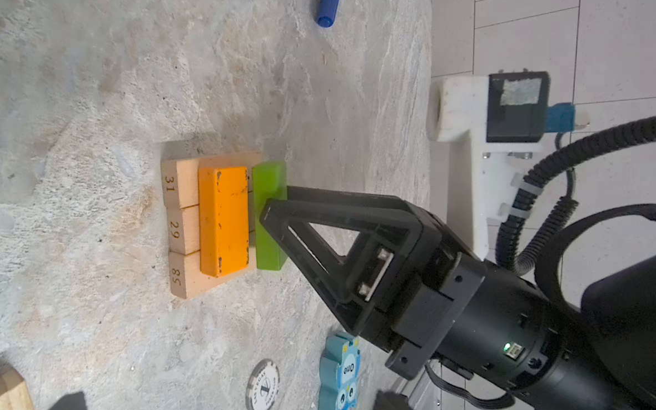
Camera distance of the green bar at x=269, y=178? Around 0.223 metres.
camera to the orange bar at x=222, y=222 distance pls I'd say 0.201 metres.
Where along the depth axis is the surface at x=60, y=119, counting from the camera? Its depth is about 0.143 metres.
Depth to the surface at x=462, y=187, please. Around 0.217 metres.
